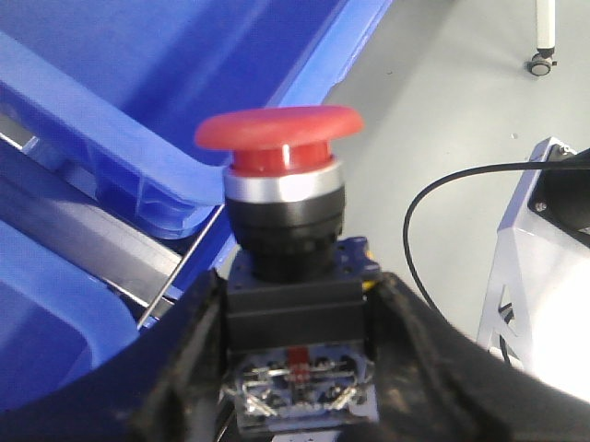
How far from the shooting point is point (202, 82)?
0.351 metres

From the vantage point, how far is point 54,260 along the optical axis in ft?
0.498

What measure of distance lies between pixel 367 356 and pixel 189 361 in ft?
0.145

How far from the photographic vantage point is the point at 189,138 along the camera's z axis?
33.8cm

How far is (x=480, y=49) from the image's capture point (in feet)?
4.864

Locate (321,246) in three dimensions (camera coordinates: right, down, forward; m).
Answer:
(0.006, 0.011, 0.104)

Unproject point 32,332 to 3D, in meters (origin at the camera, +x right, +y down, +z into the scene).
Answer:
(-0.164, 0.082, 0.283)

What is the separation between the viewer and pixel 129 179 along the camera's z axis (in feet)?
0.739

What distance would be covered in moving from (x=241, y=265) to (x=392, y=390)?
4.4 cm

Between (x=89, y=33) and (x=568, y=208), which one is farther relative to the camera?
(x=568, y=208)

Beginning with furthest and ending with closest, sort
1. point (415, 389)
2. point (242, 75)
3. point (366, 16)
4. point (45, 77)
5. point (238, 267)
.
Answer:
point (242, 75), point (366, 16), point (45, 77), point (238, 267), point (415, 389)

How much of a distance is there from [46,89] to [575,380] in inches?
21.04

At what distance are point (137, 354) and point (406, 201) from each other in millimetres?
1239

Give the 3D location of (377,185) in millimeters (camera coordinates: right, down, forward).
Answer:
(228, -42, 1258)

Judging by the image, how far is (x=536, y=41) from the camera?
1.545 m

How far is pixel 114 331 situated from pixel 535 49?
5.651 feet

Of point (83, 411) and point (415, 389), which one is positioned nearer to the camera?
point (83, 411)

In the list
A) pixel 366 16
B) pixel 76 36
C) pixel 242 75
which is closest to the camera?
pixel 366 16

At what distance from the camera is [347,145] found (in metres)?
1.269

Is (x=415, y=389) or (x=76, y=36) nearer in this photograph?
(x=415, y=389)

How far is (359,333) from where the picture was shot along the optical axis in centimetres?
10.4

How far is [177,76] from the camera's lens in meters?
0.345

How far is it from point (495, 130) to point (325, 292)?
1464mm
